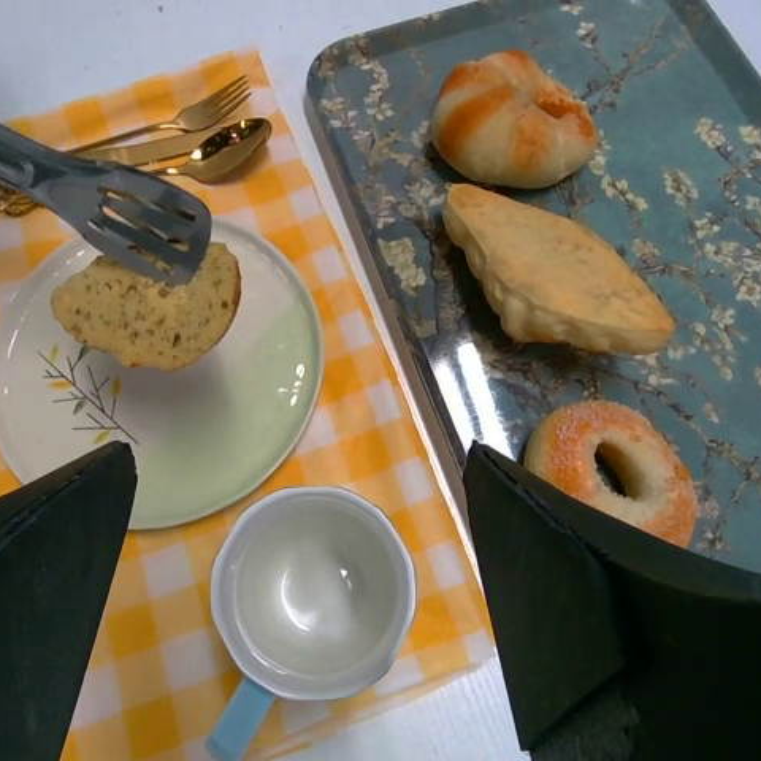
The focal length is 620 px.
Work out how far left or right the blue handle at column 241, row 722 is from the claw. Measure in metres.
left 0.027
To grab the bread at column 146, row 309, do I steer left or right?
left
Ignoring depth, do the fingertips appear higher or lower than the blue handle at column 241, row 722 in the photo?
higher
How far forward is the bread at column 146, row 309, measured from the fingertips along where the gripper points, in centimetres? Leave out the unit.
13.1
